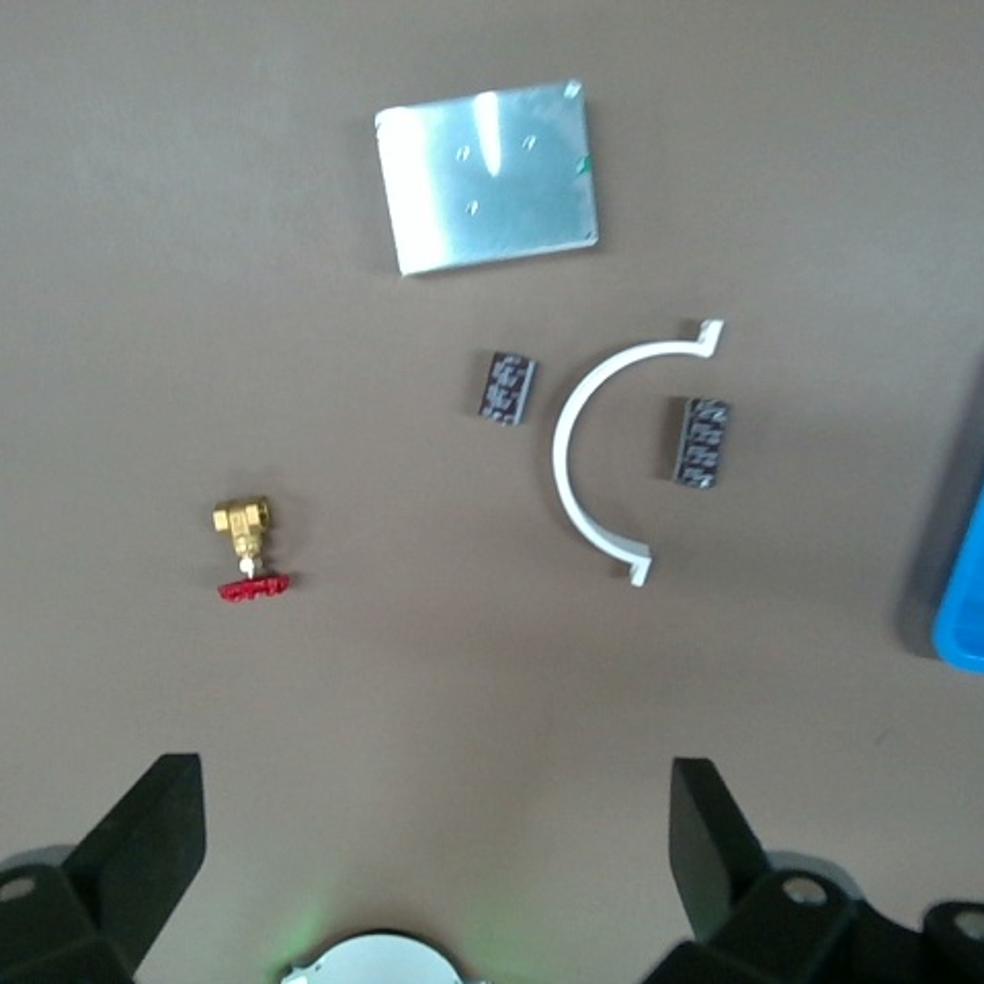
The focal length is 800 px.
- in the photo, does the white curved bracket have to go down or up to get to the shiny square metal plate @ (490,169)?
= up
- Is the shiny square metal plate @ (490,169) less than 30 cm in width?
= yes
